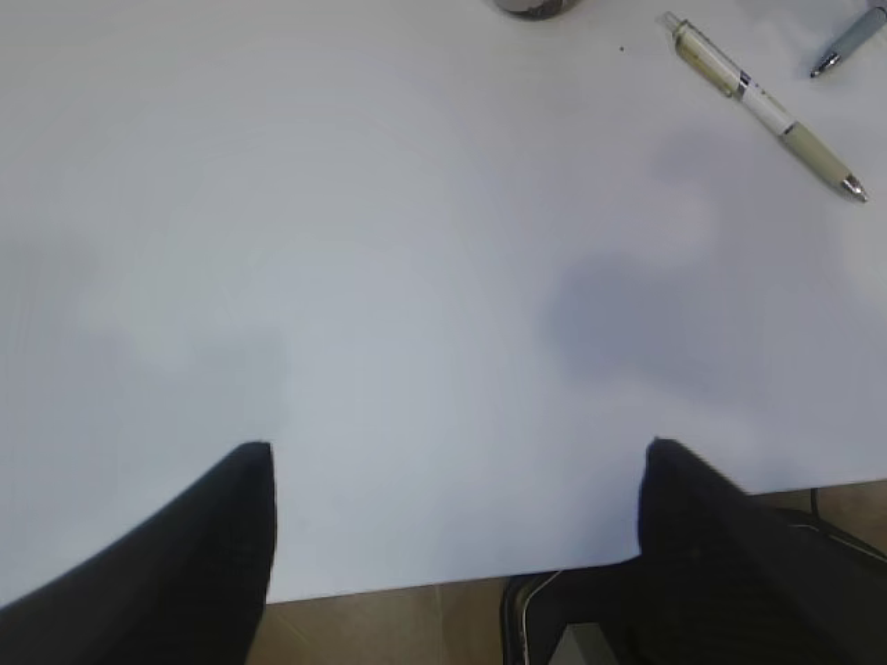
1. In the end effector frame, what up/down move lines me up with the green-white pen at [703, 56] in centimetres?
up 6.7
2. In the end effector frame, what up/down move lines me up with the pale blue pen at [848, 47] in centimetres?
up 7.2
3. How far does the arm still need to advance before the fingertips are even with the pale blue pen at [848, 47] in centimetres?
30.6
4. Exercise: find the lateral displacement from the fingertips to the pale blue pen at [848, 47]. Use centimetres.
right 21.9
